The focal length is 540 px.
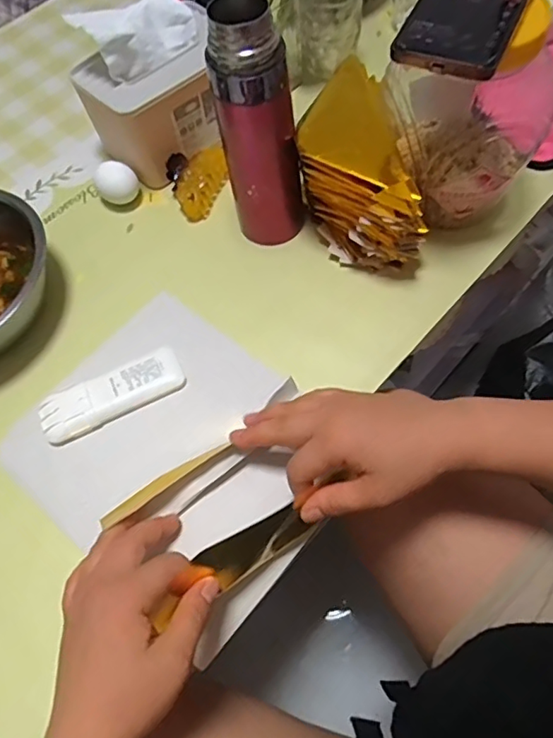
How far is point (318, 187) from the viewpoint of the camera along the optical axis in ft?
1.615

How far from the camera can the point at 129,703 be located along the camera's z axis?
11.66 inches

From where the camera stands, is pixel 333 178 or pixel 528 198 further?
pixel 528 198

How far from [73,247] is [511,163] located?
45.5 cm

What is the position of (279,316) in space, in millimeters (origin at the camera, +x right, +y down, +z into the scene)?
(3, -53, 538)

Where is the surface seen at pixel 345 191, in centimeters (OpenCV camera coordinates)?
(6.1, -15.5, 46.6)

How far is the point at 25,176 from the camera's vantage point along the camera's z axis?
2.125 ft

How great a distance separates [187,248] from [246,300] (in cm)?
9.0

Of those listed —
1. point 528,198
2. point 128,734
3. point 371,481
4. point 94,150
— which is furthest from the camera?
point 94,150

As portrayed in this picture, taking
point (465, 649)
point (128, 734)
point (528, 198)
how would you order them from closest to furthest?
1. point (128, 734)
2. point (465, 649)
3. point (528, 198)

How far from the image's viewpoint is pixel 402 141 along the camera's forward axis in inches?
21.23

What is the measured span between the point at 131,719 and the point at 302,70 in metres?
0.684

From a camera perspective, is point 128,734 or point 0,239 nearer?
point 128,734

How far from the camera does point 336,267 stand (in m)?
0.530

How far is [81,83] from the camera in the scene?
54.7 centimetres

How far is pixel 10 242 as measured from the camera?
56.8cm

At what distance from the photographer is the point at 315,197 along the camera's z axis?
512 mm

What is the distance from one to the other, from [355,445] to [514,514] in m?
0.176

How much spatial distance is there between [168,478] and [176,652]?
140 mm

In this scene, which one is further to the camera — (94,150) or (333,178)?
(94,150)

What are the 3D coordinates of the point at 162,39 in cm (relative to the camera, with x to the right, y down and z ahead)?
(-11.9, -34.7, 56.5)

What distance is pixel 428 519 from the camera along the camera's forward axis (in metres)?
0.435

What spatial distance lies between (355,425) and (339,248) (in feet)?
0.764
